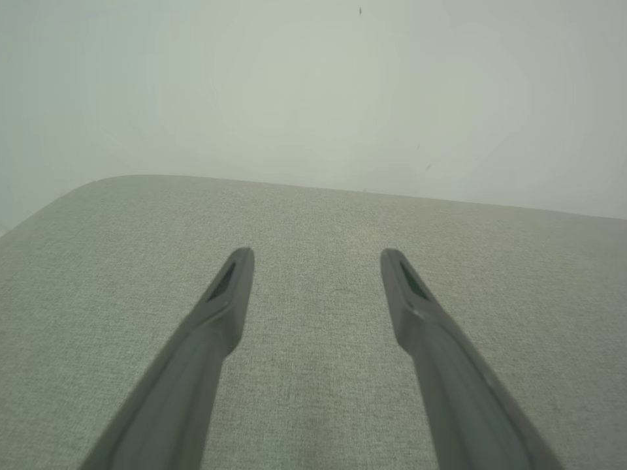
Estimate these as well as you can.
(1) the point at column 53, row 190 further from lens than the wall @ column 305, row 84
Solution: yes
